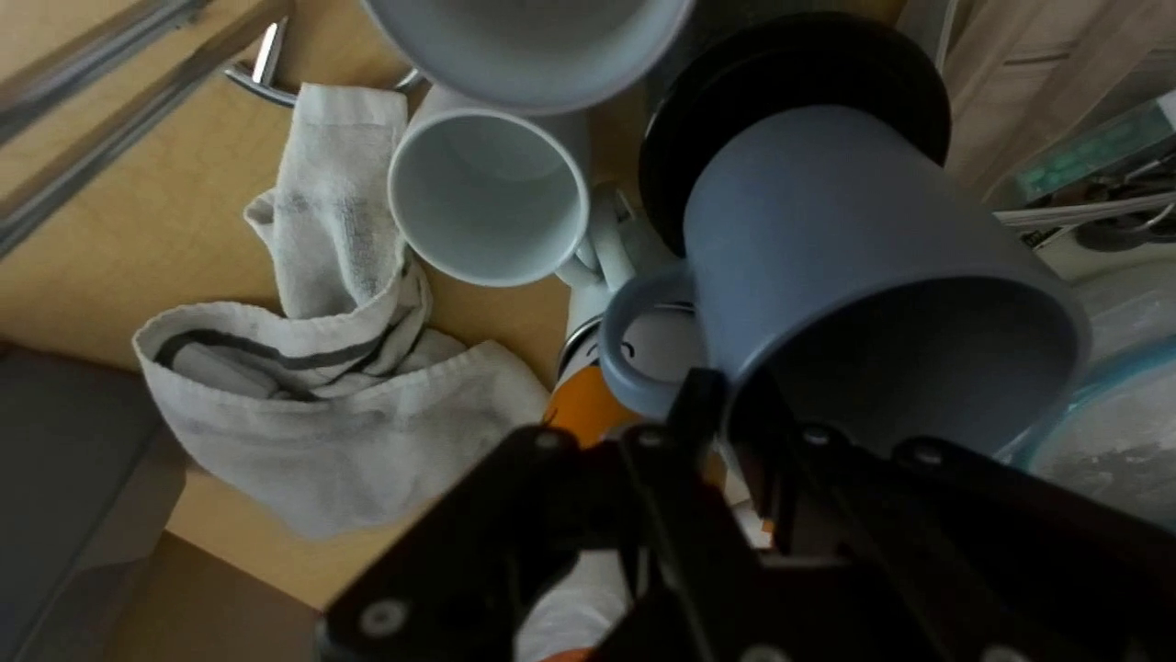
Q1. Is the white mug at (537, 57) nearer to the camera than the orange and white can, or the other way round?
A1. The white mug

